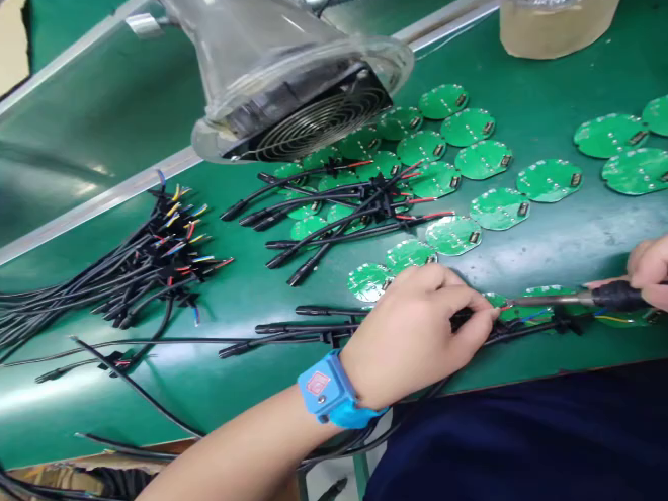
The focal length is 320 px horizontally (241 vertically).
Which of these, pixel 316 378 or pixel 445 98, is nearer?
pixel 316 378

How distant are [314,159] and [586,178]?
246mm

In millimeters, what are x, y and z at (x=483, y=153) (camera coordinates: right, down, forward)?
(125, -108, 250)

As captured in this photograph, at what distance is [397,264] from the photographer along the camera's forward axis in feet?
0.887

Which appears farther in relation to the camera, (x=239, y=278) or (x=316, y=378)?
(x=239, y=278)

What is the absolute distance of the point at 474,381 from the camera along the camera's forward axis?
8.88 inches

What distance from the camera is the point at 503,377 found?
215mm

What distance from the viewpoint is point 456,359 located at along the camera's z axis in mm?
182

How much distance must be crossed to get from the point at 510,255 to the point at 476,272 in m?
0.031

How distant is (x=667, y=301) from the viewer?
0.129 meters

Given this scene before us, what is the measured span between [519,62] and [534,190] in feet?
0.509

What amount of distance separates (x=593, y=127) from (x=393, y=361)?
26.3 centimetres

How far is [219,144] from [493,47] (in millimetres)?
265

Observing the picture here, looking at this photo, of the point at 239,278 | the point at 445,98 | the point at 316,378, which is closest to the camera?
the point at 316,378

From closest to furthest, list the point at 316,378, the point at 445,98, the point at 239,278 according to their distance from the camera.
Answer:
the point at 316,378, the point at 445,98, the point at 239,278

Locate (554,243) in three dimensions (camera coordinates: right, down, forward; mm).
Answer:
(164, -7, 215)

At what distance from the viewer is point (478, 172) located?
0.249m

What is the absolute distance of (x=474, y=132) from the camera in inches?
10.10

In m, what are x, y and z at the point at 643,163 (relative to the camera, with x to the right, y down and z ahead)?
(0.216, -0.080, 0.191)

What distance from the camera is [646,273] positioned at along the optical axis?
142 mm

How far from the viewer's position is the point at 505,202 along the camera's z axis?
23.5 cm

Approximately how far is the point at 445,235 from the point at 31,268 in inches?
26.76
